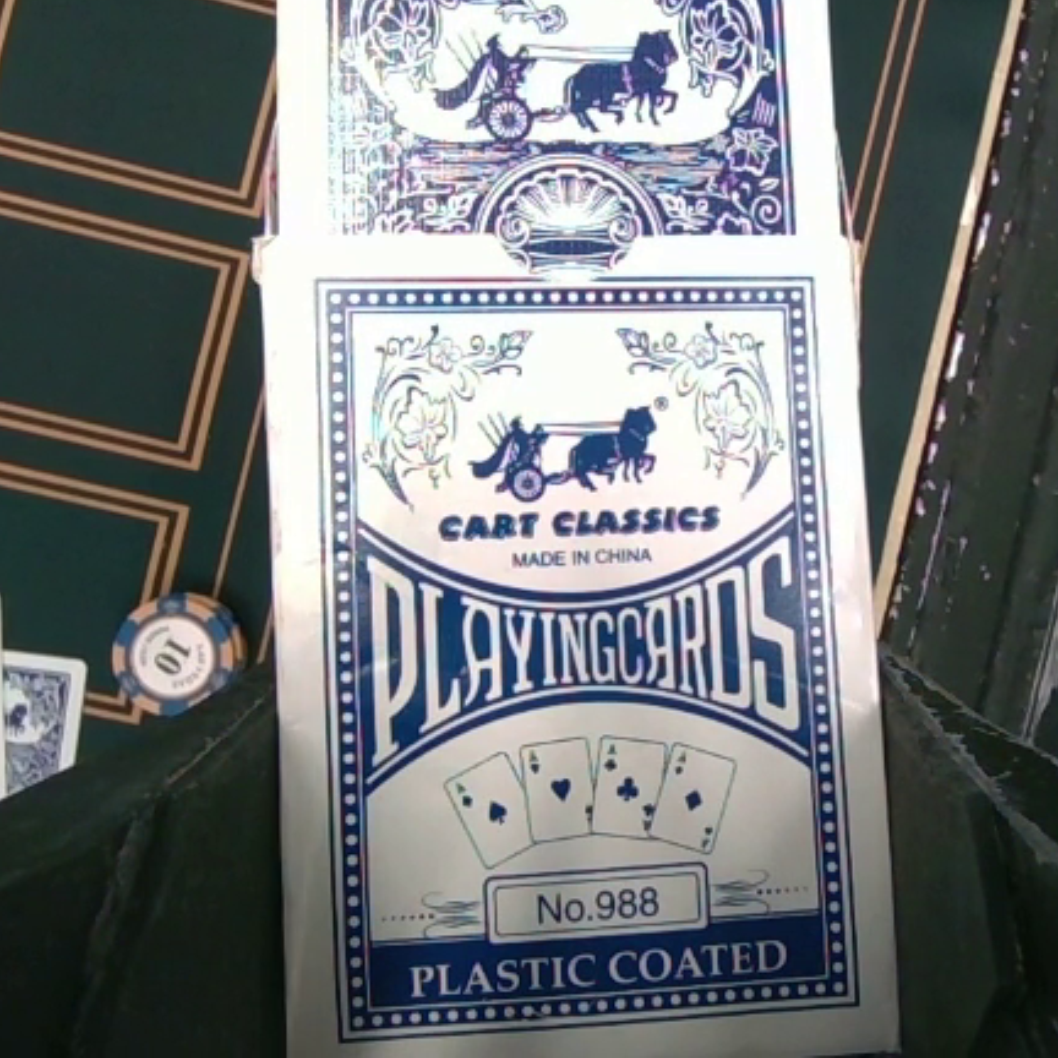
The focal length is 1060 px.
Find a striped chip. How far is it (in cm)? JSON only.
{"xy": [177, 650], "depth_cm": 35.1}
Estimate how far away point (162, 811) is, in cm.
8.3
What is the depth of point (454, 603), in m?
0.108
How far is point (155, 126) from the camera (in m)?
0.366
